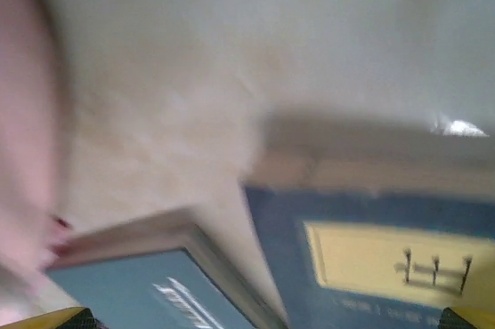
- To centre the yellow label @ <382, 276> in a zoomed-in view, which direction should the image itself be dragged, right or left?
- left
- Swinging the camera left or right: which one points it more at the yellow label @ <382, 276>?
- right
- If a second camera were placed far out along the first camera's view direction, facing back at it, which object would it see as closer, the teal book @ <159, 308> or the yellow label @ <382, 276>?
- the teal book
